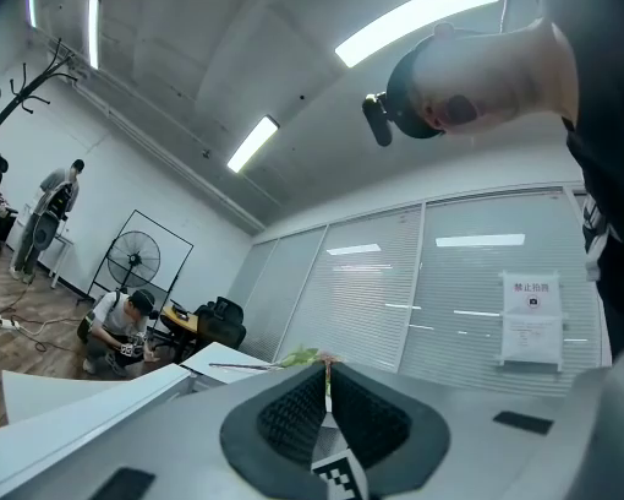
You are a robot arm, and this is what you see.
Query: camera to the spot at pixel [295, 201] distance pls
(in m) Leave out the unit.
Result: 3.734
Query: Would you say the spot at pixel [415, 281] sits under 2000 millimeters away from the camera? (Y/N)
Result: Y.
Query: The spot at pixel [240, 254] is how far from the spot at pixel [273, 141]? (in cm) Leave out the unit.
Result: 253.0
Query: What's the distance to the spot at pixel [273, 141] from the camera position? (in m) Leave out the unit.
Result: 3.283
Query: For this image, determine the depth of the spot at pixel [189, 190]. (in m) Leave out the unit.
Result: 3.595
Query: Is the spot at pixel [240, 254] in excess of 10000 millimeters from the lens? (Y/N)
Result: N.
